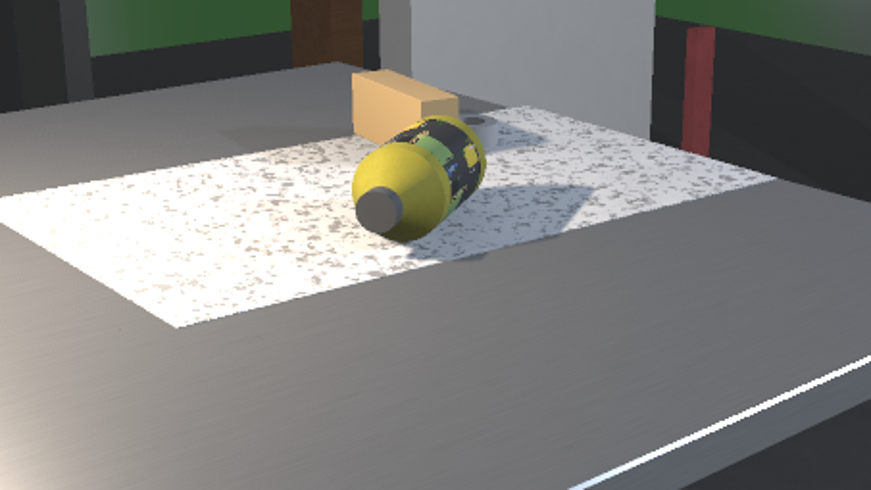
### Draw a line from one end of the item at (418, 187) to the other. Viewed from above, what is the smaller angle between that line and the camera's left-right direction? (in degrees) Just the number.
71

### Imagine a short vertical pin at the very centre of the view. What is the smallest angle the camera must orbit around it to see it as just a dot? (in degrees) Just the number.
72

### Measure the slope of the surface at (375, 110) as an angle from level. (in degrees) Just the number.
90

